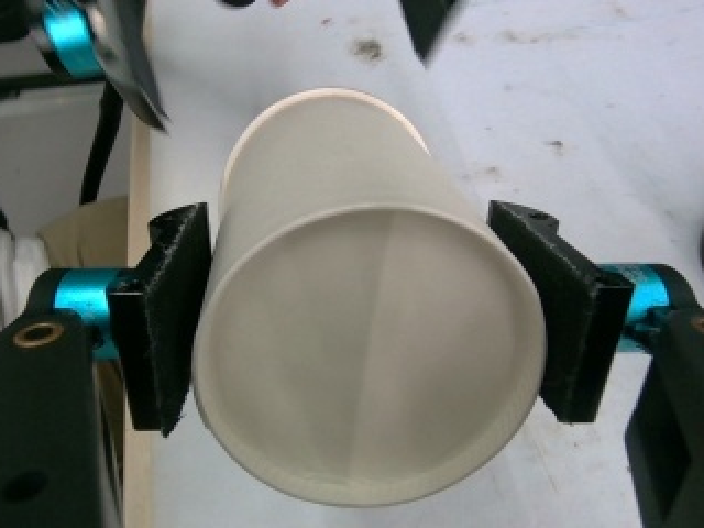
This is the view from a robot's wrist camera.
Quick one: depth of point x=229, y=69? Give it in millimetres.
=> It's 355 millimetres away.
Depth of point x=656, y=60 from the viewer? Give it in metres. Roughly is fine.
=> The camera is 0.37 metres from point x=656, y=60.
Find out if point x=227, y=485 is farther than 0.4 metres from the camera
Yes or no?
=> No.
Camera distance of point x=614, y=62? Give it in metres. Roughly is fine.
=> Roughly 0.36 metres from the viewpoint.
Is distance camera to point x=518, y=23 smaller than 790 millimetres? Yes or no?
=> Yes.
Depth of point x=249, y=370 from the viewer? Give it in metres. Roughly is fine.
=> 0.08 metres from the camera.
